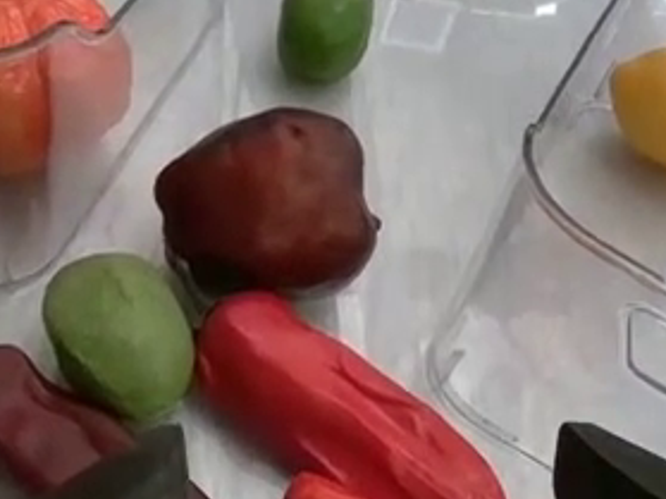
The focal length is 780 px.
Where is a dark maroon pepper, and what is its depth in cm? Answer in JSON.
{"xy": [25, 426], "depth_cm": 21.1}
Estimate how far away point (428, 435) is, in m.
0.245
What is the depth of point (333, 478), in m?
0.241
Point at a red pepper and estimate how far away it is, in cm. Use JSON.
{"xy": [349, 433], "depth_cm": 23.9}
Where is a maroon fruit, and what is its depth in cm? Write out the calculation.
Location: (270, 199)
Opposite edges: (163, 228), (364, 186)
Size in the image = √((364 − 163)² + (228 − 186)²) = 205 px
Physical size ≈ 6.9 cm
Distance = focal length × physical size / size in the image = 780 × 6.9 / 205 = 26.3 cm
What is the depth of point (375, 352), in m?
0.291
